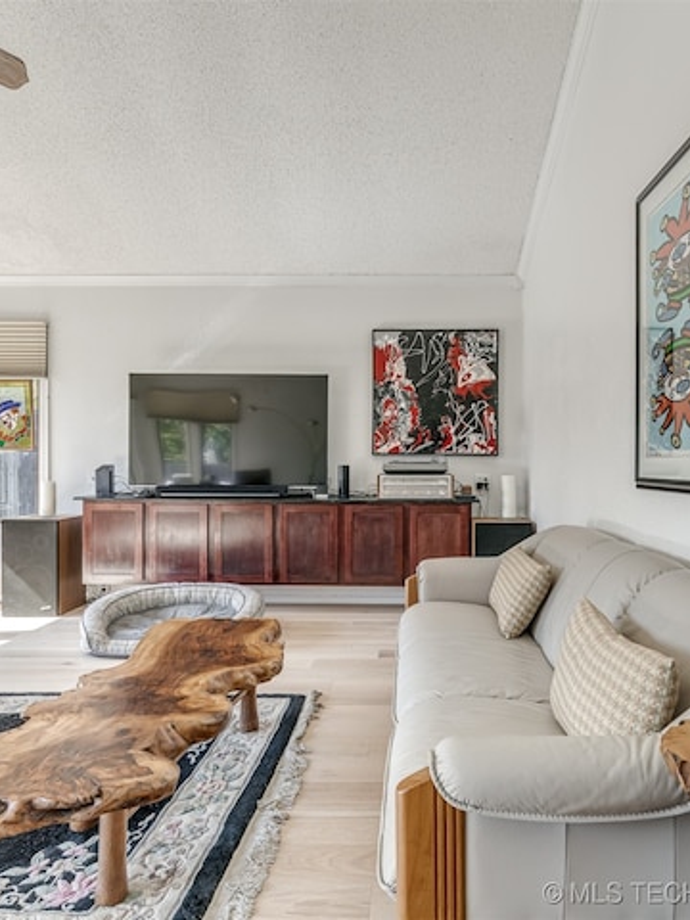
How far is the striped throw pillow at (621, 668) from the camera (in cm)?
142.6
